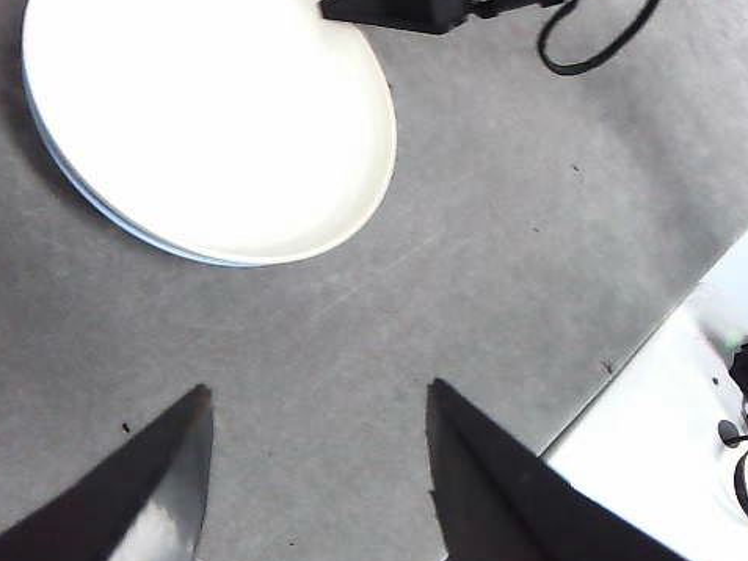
How far apart are the fingertips and the white plate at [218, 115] (cm)? Use a full sentence. From the end effector fingertips to the white plate it is 30.8 cm.
